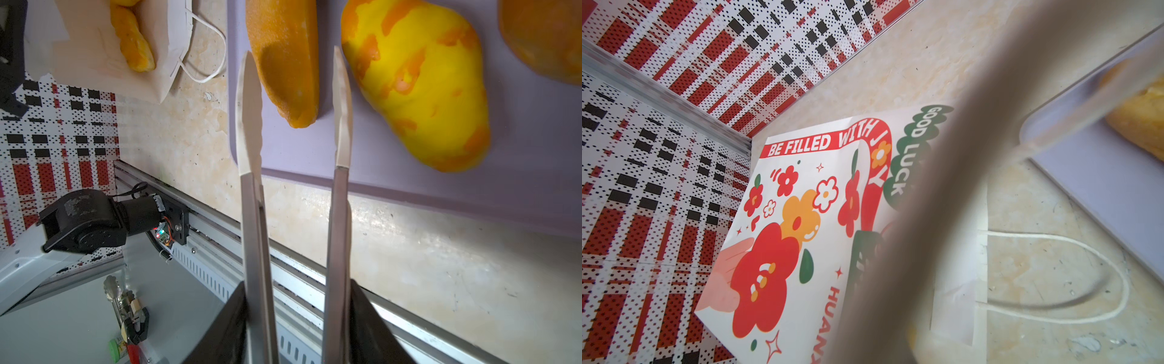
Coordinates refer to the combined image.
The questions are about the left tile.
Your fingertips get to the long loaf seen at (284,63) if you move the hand 0.6 centimetres to the left, 9.1 centimetres up and 10.6 centimetres forward.
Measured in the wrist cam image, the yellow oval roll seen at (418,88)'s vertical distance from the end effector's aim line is 7.8 centimetres up.
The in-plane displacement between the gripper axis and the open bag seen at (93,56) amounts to 28.8 centimetres to the left and 10.1 centimetres up.
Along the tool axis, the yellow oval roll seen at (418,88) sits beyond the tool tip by 5.9 centimetres.
